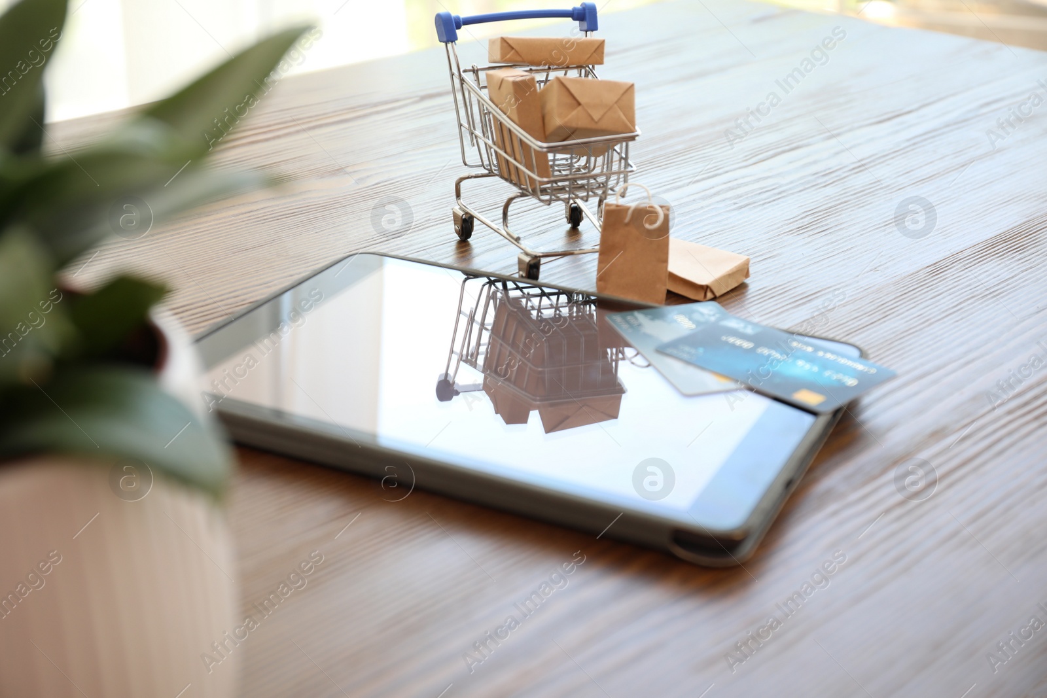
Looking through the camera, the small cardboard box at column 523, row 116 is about 0.68 m away.
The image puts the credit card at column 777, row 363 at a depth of 0.56 m.
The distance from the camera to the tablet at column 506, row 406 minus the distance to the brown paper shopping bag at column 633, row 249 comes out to -0.11 m.
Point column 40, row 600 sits 0.35 m from the camera.
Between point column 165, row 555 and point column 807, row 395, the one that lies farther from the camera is point column 807, row 395.
